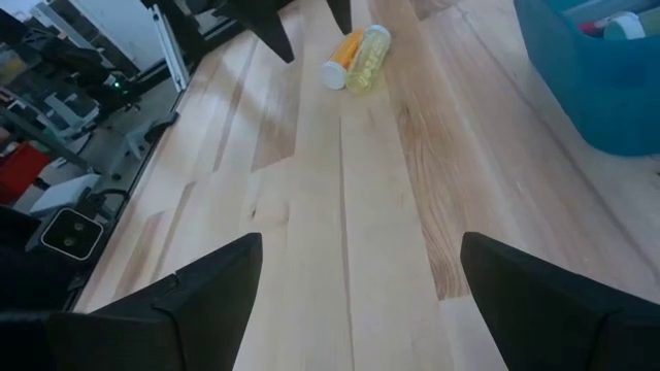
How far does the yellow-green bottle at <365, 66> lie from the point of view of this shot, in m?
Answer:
0.290 m
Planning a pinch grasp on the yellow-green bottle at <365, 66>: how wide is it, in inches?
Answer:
0.9 in
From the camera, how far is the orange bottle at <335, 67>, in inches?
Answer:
11.5 in
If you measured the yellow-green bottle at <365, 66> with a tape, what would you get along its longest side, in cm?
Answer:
6.5 cm
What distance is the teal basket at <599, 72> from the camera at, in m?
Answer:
0.118 m
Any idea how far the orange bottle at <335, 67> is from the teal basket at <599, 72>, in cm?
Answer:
20.6 cm
